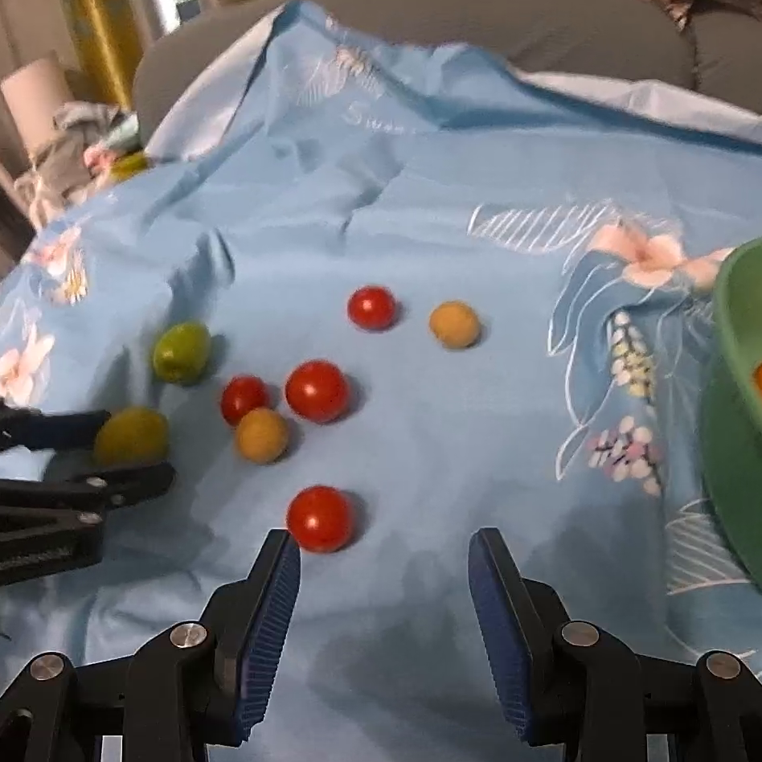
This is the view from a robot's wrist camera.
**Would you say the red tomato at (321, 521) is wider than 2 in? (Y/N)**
N

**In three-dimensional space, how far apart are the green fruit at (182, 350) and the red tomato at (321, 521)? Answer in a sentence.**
The direct distance between the green fruit at (182, 350) and the red tomato at (321, 521) works out to 5.7 in.

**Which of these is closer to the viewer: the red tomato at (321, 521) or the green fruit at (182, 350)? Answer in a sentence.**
Comparing the red tomato at (321, 521) and the green fruit at (182, 350), the smaller distance from the camera belongs to the red tomato.

